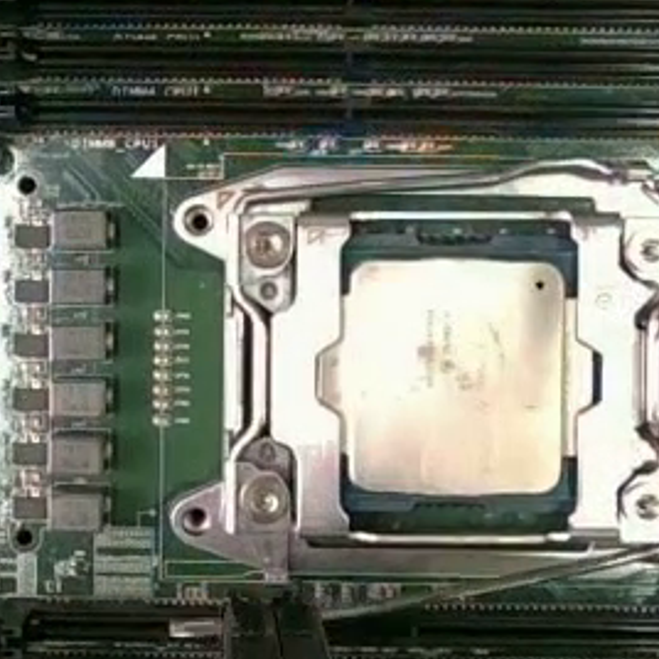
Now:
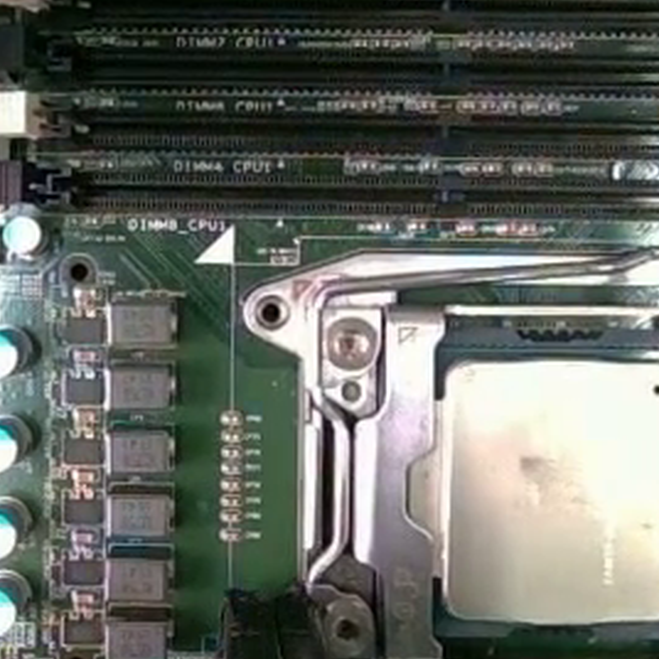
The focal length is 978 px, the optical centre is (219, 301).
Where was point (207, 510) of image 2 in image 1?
[141, 398]
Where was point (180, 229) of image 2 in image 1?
[118, 148]
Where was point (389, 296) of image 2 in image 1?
[303, 205]
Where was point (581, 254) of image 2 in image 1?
[473, 167]
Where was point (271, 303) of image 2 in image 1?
[199, 213]
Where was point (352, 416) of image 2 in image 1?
[268, 311]
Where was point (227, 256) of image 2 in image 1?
[159, 171]
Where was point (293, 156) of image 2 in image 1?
[218, 81]
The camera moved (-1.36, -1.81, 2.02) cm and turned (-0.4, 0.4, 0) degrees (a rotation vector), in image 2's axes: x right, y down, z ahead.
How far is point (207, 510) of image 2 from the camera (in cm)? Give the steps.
In image 1: (141, 398)
Lens distortion: small
Corrected for the turn = (141, 398) rotated by (0.4, -0.4, 0) degrees = (134, 391)
Shift in y = 391 − 510 = -119 px
Pixels from centre = 391 − 301 = 90 px
Depth = (focal length × move down − pixels from centre × move ahead) / shift = (978 × (-1.81) − 90 × 2.02) / (-119) = (-1770.18 − 181.8) / (-119) = -1951.98 / (-119) = 16.4 cm
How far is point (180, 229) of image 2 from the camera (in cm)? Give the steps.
In image 1: (118, 148)
Lens distortion: small
Corrected for the turn = (118, 148) rotated by (0.4, -0.4, 0) degrees = (111, 141)
Shift in y = 141 − 229 = -88 px
Pixels from centre = 141 − 301 = -160 px
Depth = (focal length × move down − pixels from centre × move ahead) / shift = (978 × (-1.81) − (-160) × 2.02) / (-88) = (-1770.18 − (-323.2)) / (-88) = -1446.98 / (-88) = 16.4 cm
